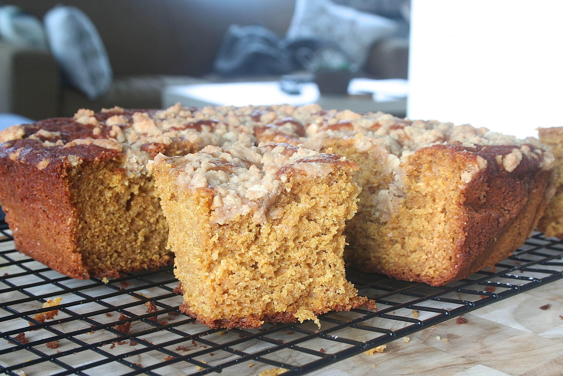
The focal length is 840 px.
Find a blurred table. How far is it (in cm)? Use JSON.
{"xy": [272, 98], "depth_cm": 288.4}
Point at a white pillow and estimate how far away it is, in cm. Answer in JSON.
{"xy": [78, 49], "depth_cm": 338.5}
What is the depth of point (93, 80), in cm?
348.1
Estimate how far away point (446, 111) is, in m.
2.417
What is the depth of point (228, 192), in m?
1.153
